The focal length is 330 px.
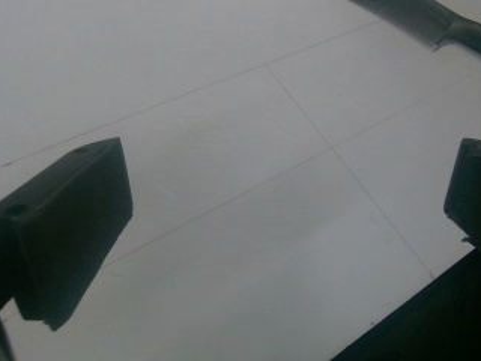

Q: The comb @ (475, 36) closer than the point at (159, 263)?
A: no
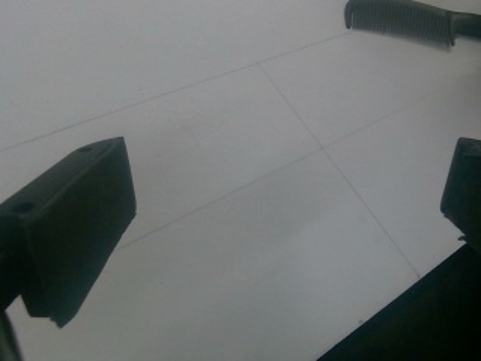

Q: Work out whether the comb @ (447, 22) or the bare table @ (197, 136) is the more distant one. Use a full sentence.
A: Of the comb @ (447, 22) and the bare table @ (197, 136), the one with the larger depth is the comb.
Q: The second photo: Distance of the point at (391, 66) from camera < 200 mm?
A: no
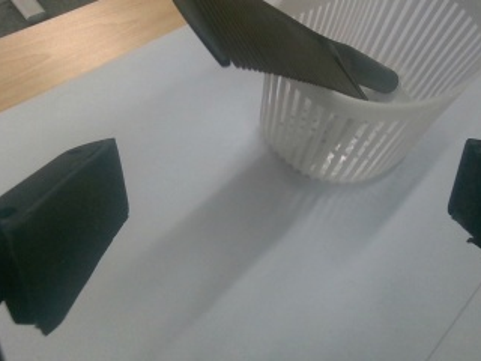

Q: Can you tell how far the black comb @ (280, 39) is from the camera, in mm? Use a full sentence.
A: The depth at the black comb @ (280, 39) is 123 mm.
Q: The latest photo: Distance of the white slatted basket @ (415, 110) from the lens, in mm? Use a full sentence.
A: Along the camera's viewing axis, the white slatted basket @ (415, 110) is 139 mm out.
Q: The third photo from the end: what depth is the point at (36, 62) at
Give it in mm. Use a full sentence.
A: Looking through the camera, the point at (36, 62) is about 260 mm away.
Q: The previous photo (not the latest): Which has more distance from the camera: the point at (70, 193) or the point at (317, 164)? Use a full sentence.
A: Of the two, the point at (317, 164) and the point at (70, 193), the farther is the point at (317, 164).
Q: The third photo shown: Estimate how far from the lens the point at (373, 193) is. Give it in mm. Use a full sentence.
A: Seen from the camera, the point at (373, 193) lies at a depth of 221 mm.
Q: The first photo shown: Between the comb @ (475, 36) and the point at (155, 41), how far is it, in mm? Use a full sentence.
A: The 3D distance between the point at (155, 41) and the comb @ (475, 36) comes to 280 mm.
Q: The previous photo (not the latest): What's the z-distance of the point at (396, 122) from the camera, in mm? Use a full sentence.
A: Along the camera's viewing axis, the point at (396, 122) is 252 mm out.
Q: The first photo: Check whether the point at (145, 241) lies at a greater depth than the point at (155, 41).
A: no
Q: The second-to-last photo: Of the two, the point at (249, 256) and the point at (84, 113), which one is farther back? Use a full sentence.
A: Out of the point at (249, 256) and the point at (84, 113), the one further from the camera is the point at (84, 113).
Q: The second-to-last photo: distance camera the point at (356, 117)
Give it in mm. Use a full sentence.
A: Relative to the camera, the point at (356, 117) sits at a depth of 250 mm.
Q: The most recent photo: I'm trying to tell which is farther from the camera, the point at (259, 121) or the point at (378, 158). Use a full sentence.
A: Of the point at (259, 121) and the point at (378, 158), the more distant from the viewpoint is the point at (259, 121).
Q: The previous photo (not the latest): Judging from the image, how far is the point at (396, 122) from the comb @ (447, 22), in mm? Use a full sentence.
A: The actual distance between the point at (396, 122) and the comb @ (447, 22) is close to 134 mm.
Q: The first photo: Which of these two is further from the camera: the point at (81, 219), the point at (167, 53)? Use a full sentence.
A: Between the point at (81, 219) and the point at (167, 53), the one lying at greater depth is the point at (167, 53).
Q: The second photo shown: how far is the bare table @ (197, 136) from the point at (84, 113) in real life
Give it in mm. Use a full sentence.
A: The straight-line distance between the point at (84, 113) and the bare table @ (197, 136) is 78 mm.
